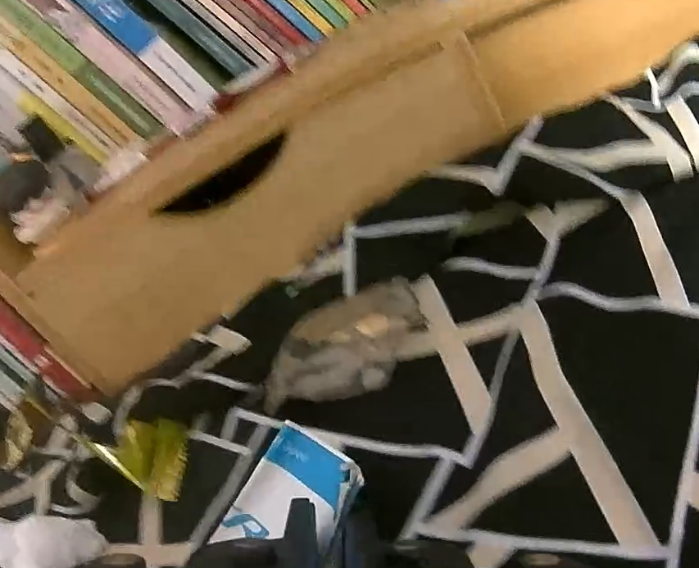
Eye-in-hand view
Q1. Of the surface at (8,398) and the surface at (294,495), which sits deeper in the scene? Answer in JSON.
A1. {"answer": "surface at (8,398)"}

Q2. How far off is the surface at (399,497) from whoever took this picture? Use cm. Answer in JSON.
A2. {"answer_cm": 18.2}

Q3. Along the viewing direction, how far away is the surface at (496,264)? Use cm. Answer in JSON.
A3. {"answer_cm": 24.0}

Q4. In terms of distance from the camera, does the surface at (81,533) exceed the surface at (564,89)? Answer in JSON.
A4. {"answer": false}

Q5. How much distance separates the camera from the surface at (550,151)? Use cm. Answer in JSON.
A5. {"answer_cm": 24.6}

